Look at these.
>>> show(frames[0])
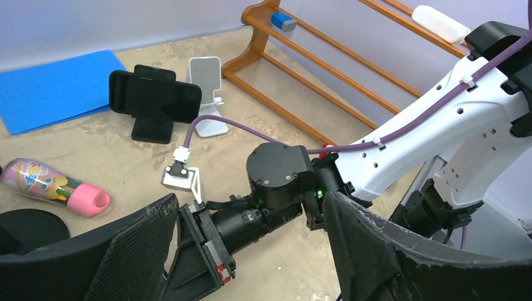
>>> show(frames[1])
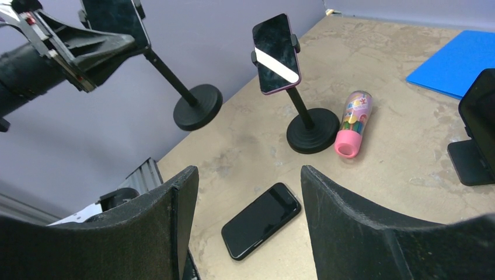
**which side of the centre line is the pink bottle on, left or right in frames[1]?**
right

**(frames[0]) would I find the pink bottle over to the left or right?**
left

